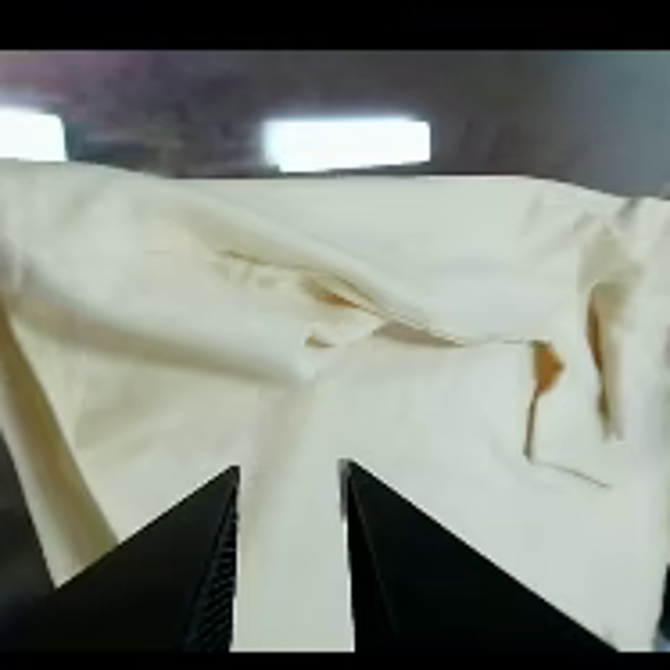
Compute the depth of the point at [596, 130] in camera coordinates.
1: 34.8 cm
2: 63.0 cm
2

Tell me the distance between the camera and the point at [621, 338].
1: 65.3 cm
2: 114.0 cm
1

What depth does the camera see the point at [274, 152] at?
1: 159.3 cm
2: 36.8 cm
3: 76.5 cm
4: 17.7 cm
2

Tell me the distance from the viewpoint to the point at [223, 148].
1: 71.3 cm
2: 34.5 cm
2

For this image, determine the depth of the point at [632, 141].
1: 96.5 cm
2: 68.7 cm
3: 48.9 cm
2

